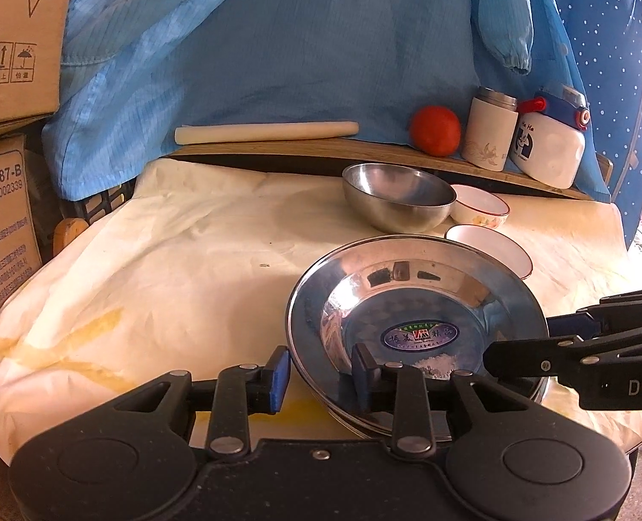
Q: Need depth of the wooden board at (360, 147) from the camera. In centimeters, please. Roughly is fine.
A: 37 cm
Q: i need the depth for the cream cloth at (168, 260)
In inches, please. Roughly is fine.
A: 10 in
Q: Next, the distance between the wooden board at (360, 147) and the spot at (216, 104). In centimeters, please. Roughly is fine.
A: 19 cm
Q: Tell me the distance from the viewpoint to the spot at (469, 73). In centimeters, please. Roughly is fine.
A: 33 cm
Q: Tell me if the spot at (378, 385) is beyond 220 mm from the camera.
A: No
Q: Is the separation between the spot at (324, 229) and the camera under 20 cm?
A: No
